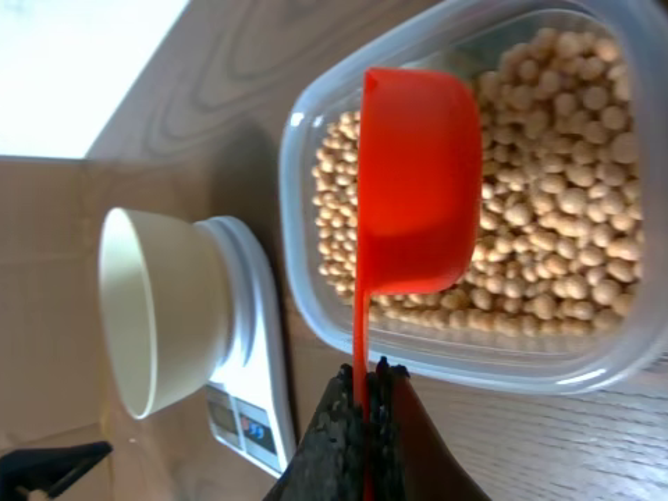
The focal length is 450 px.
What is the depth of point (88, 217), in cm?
100.9
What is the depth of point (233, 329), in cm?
34.9
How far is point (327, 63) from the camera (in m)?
0.301
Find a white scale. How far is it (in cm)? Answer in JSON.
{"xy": [247, 397], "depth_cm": 38.1}
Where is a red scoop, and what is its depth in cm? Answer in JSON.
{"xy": [420, 127], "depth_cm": 10.1}
